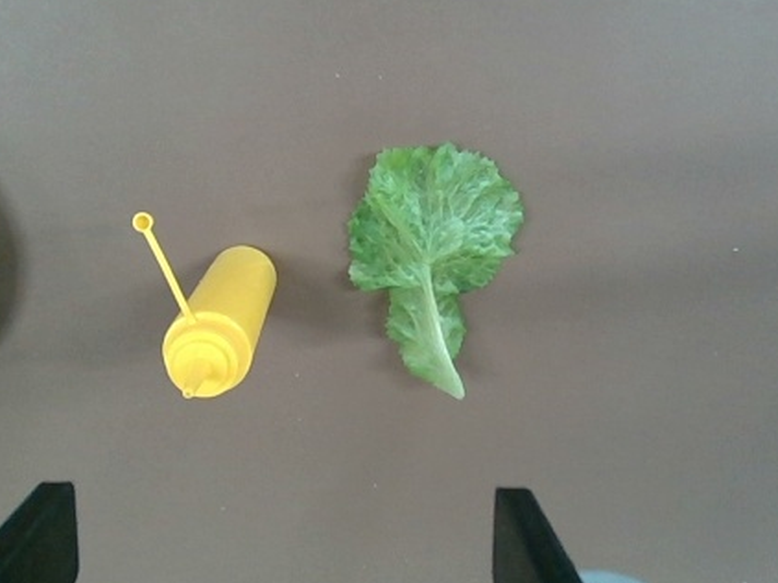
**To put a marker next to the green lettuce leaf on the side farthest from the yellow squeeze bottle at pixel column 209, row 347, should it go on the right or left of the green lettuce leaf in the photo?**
Right

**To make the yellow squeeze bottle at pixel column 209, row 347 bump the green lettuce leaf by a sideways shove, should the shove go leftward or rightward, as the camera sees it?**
Rightward

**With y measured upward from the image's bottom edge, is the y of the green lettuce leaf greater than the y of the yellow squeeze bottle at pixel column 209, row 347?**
Yes

